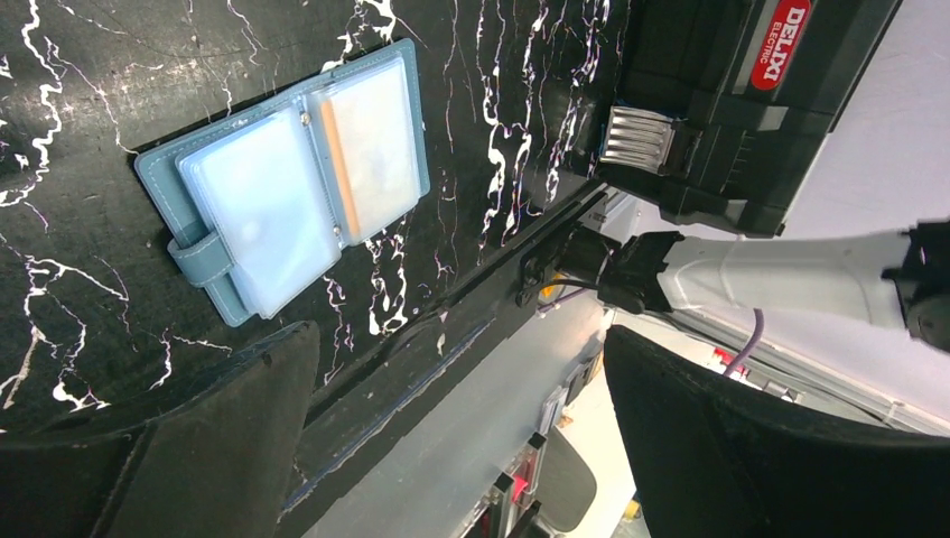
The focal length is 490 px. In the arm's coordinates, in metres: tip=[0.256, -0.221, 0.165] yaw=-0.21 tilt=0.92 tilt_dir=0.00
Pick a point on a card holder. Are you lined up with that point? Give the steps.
Card holder: at (275, 187)
Where the gripper would land if lowered vertically: (226, 194)
Offset right in the picture ~ 0.024 m
Offset up in the picture ~ -0.009 m
Picture right, in the arm's axes = (cos(yaw), sin(yaw)) = (cos(-0.21), sin(-0.21)) = (0.978, -0.208)
Picture up, in the arm's axes = (-sin(yaw), cos(yaw)) = (0.208, 0.978)
Move = offset right * picture right + offset up * picture up = 0.024 * (0.978, -0.208) + (-0.009) * (0.208, 0.978) = (0.022, -0.014) m
New position = tip + move = (0.256, -0.221) + (0.022, -0.014) = (0.278, -0.235) m
Distance to move = sqrt(0.022**2 + (-0.014)**2) = 0.026 m
Lined up (within 0.02 m)? 0.026 >= 0.02, so no
